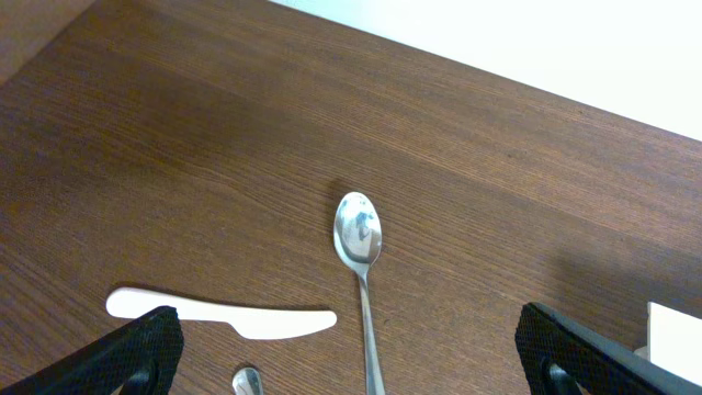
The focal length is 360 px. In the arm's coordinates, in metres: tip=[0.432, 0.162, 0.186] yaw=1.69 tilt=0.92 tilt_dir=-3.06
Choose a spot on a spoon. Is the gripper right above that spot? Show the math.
Spoon: at (357, 221)
Where the gripper would land: (336, 358)
Gap right in the picture ≈ 0.014 m
Gap up in the picture ≈ 0.104 m
Picture right, in the arm's axes = (cos(yaw), sin(yaw)) = (cos(1.69), sin(1.69)) = (-0.119, 0.993)
Picture up, in the arm's axes = (-sin(yaw), cos(yaw)) = (-0.993, -0.119)
Move = gap right × picture right + gap up × picture up = 0.014 × (-0.119, 0.993) + 0.104 × (-0.993, -0.119) = (-0.105, 0.002) m
New position = tip + move = (0.432, 0.162) + (-0.105, 0.002) = (0.327, 0.164) m
Distance to move = √((-0.105)² + 0.002²) = 0.105 m
Lined up (within 0.02 m)? 0.105 ≥ 0.02, so no
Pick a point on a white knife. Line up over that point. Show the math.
White knife: at (261, 324)
Where the gripper would land: (336, 358)
Gap right in the picture ≈ -0.059 m
Gap up in the picture ≈ 0.023 m
Picture right, in the arm's axes = (cos(yaw), sin(yaw)) = (cos(1.69), sin(1.69)) = (-0.119, 0.993)
Picture up, in the arm's axes = (-sin(yaw), cos(yaw)) = (-0.993, -0.119)
Move = gap right × picture right + gap up × picture up = -0.059 × (-0.119, 0.993) + 0.023 × (-0.993, -0.119) = (-0.016, -0.061) m
New position = tip + move = (0.432, 0.162) + (-0.016, -0.061) = (0.416, 0.101) m
Distance to move = √((-0.016)² + (-0.061)²) = 0.063 m
Lined up already (within 0.02 m)? 0.063 ≥ 0.02, so no
